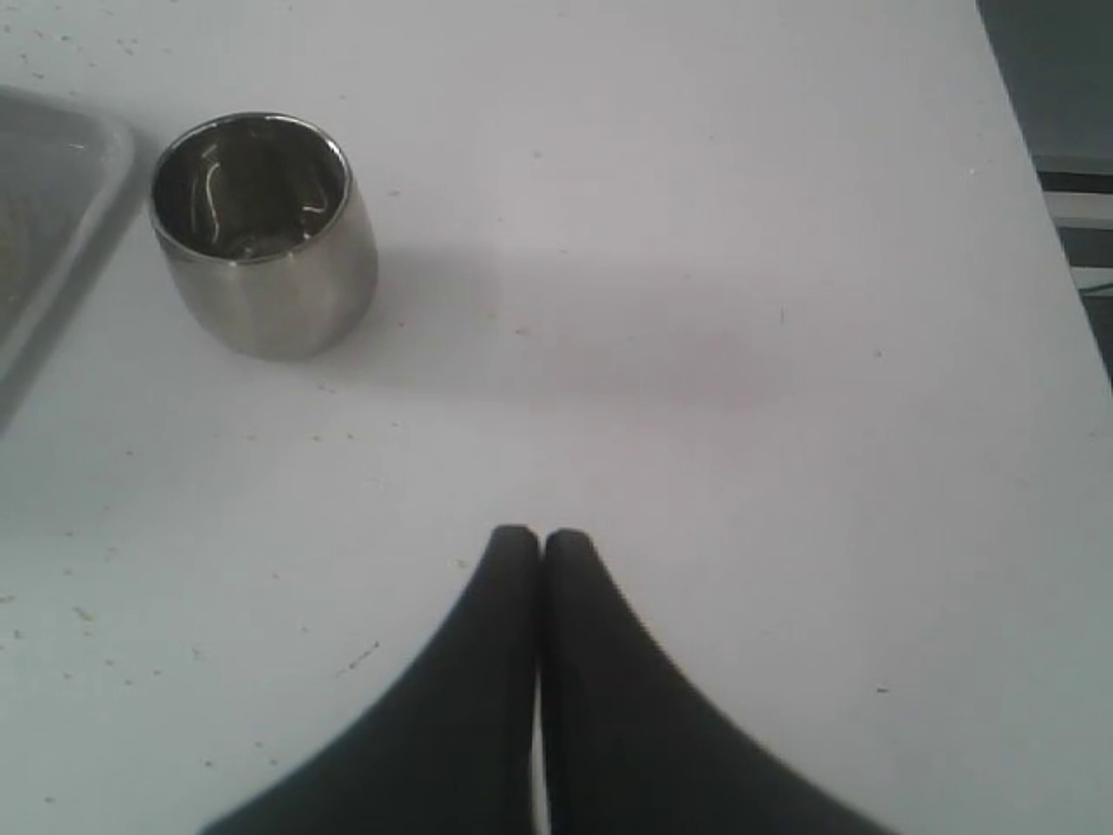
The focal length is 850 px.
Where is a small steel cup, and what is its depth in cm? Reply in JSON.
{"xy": [261, 221], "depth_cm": 38.6}
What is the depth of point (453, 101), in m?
0.477
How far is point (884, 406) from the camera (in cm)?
38.5
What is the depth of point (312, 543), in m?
0.342
